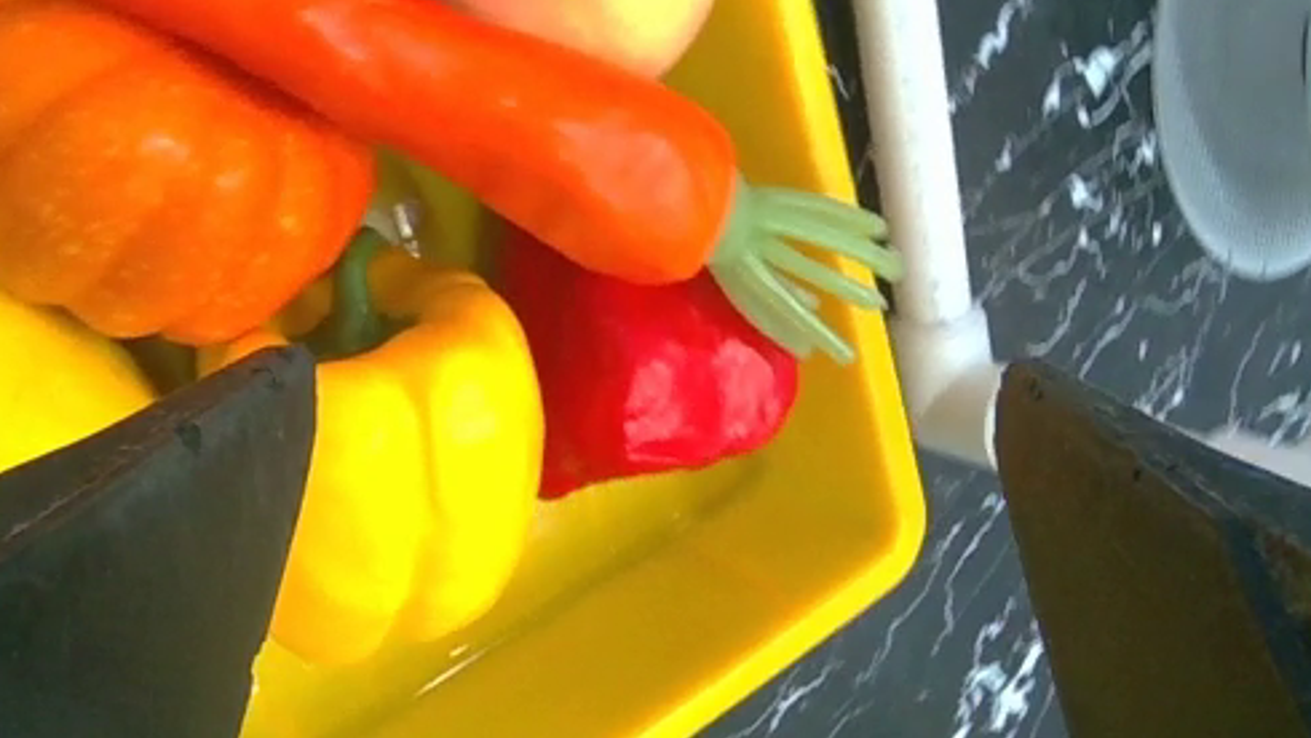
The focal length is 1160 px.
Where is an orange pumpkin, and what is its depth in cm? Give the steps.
Location: (156, 193)
Edge pixels: (45, 303), (183, 49)
Span in pixels = √((183 − 45)² + (303 − 49)²) = 289 px
Actual span ≈ 4.8 cm
Depth = focal length × actual span / span in pixels = 1160 × 4.8 / 289 = 19.3 cm
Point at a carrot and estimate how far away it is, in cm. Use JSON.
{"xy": [573, 143], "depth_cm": 21.8}
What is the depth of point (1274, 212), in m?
0.520
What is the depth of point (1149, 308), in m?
0.482
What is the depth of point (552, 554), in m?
0.326
